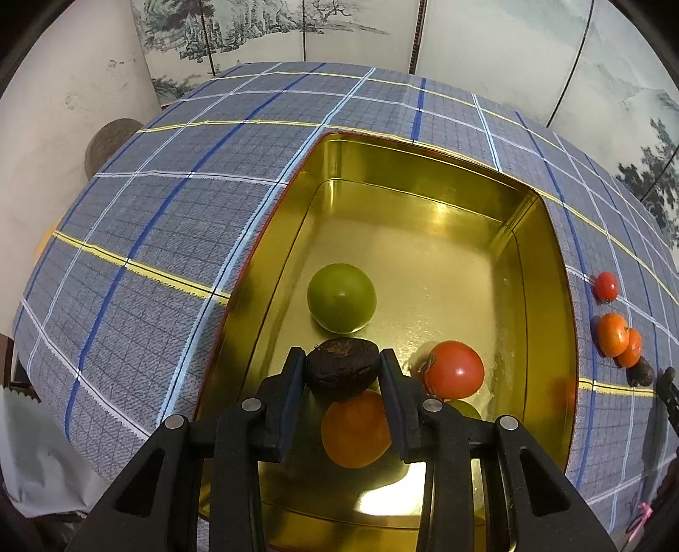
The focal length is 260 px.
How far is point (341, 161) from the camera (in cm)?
18.3
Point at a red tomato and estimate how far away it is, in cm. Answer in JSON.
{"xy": [453, 368], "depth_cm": 11.3}
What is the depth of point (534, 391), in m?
0.12
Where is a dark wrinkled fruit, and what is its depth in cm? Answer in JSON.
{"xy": [343, 367], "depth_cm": 10.7}
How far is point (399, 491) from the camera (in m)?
0.11
